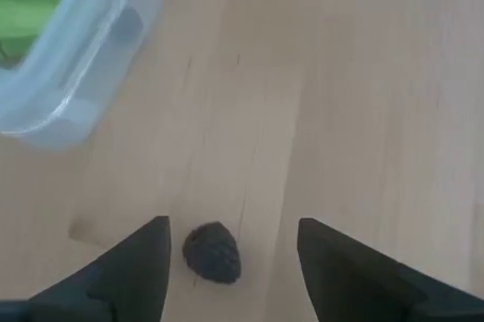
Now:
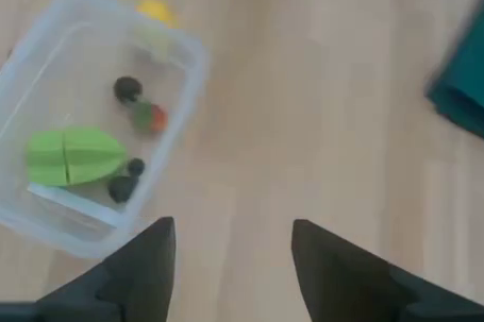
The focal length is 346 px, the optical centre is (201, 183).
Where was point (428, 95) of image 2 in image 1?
out of view
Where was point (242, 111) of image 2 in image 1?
out of view
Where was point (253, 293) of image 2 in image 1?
hidden
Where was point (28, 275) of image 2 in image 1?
out of view
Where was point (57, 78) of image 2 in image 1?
out of view
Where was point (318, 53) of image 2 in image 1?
out of view
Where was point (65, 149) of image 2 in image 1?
out of view
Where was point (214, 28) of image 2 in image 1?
out of view
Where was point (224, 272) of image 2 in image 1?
[281, 208]
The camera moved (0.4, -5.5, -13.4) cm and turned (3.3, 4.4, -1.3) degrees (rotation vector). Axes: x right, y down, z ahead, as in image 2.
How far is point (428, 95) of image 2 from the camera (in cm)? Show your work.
Same point in image 1: out of view, so can't triangulate
Estimated depth ~ 37.3 cm
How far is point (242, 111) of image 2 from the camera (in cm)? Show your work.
Same point in image 1: out of view, so can't triangulate
Estimated depth ~ 33.8 cm
